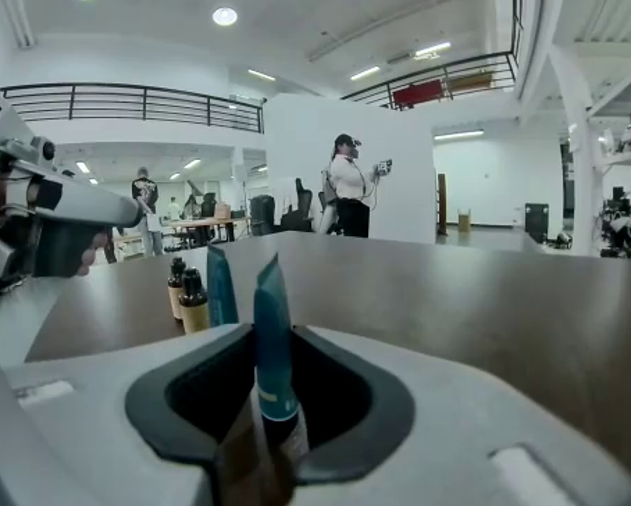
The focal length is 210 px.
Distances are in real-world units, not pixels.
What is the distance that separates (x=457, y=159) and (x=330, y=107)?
10.985 feet

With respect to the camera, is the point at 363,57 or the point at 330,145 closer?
the point at 330,145

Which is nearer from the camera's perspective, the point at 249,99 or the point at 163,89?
the point at 163,89

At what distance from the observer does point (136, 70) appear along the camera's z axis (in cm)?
236.1

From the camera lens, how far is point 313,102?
3.71 meters

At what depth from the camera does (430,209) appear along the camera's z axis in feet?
10.34

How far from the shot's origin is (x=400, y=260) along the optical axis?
1.507ft

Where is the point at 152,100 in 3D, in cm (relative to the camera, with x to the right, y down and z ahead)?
(-328.9, -312.1, 281.0)

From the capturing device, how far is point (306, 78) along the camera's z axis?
18.798 ft

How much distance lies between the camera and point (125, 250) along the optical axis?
136.83 inches

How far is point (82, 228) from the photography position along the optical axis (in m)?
0.10

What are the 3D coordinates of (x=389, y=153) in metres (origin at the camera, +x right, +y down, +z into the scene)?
(1.293, -1.619, 3.255)

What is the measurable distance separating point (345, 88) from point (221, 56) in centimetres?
503.5

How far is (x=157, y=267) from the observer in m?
0.42

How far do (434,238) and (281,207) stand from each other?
246.9 centimetres

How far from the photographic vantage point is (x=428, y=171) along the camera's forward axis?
3023 mm

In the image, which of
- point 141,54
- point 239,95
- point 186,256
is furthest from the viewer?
point 239,95

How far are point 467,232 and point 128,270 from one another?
17.810 feet

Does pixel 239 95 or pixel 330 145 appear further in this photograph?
pixel 239 95

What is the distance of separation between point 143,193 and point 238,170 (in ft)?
7.02

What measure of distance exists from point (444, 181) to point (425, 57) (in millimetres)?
4968

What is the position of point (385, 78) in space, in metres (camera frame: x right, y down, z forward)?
(2.816, -6.133, 6.052)

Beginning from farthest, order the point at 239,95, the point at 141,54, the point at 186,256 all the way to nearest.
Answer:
the point at 239,95 → the point at 141,54 → the point at 186,256
